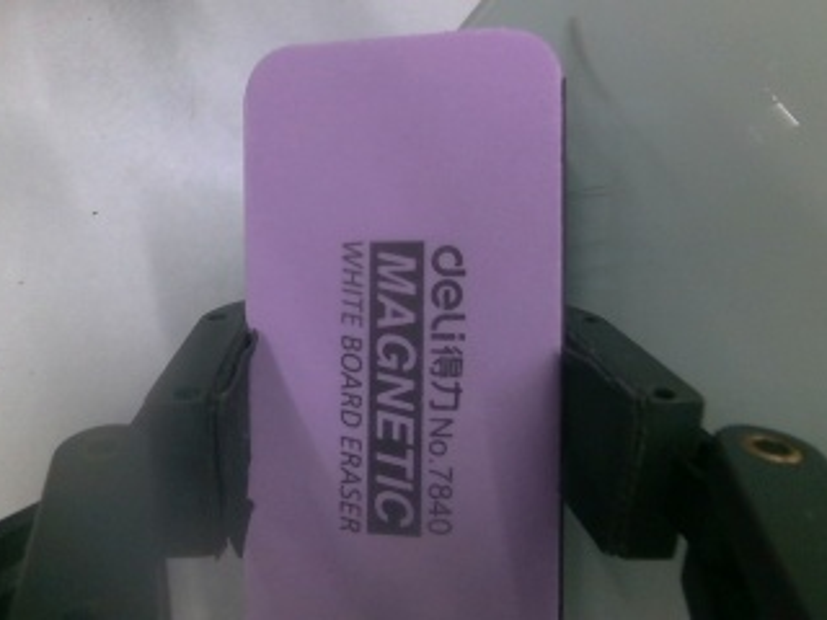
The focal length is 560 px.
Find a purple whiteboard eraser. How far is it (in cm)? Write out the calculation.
Location: (404, 130)
Edges: (254, 325), (559, 325)
Size in pixels = 559 - 254 = 305 px
True size: about 4.1 cm
Depth = focal length * true size / size in pixels = 560 * 4.1 / 305 = 7.5 cm
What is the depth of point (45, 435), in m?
0.125
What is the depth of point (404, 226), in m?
0.076
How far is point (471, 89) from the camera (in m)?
0.074
